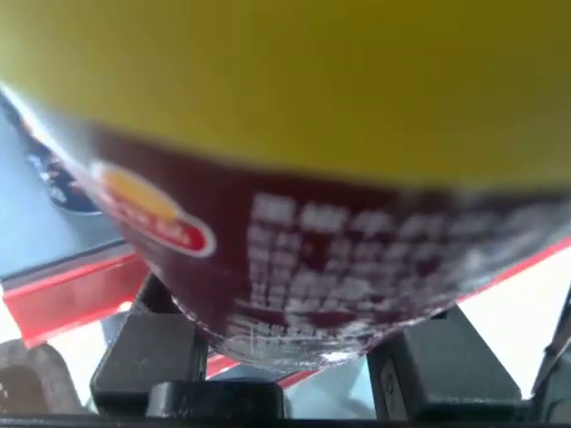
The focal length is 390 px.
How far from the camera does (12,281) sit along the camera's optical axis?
0.218 meters

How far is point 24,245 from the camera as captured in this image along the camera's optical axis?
0.745 feet

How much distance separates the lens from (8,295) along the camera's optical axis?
0.703 ft

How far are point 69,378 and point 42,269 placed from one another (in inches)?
3.10

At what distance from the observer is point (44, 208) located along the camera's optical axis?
0.806 feet

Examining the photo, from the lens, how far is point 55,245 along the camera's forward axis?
234 millimetres

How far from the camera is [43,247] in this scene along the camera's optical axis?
23.1 cm

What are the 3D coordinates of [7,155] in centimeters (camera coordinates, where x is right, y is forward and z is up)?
(-19.5, 25.7, 4.2)

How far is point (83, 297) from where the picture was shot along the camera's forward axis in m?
0.242

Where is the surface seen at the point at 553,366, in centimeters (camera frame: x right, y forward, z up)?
(26.2, 40.5, -15.0)

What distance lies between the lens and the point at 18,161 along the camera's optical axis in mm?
258

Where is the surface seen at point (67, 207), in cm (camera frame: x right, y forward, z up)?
(-14.5, 24.7, 0.4)

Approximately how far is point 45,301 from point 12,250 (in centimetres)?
3.7

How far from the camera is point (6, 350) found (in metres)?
0.241
